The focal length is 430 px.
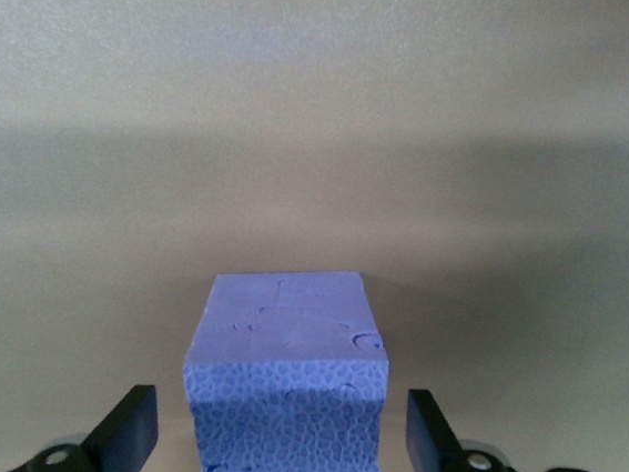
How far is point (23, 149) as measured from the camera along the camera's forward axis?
0.15 metres

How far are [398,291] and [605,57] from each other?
111 mm

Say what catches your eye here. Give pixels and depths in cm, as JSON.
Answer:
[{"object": "purple-blue block", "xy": [283, 403], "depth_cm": 11.9}]

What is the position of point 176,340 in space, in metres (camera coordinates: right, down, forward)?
(-0.058, 0.044, 0.180)

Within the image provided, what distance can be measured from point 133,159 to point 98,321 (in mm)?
71

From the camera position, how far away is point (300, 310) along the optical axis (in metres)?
0.14

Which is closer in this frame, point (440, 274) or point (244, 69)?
point (244, 69)

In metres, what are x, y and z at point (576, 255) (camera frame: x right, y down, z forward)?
(0.107, 0.008, 0.175)

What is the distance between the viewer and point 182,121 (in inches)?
5.96

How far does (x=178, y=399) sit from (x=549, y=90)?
0.20 m

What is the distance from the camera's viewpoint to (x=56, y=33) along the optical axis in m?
0.14

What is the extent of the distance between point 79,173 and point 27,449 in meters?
0.14

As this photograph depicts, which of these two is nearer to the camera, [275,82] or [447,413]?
[275,82]

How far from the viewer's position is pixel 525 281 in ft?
0.58

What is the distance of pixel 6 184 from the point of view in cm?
15.6

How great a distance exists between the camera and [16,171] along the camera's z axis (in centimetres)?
15.4

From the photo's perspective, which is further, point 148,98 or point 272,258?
point 272,258

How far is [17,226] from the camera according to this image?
6.34 inches
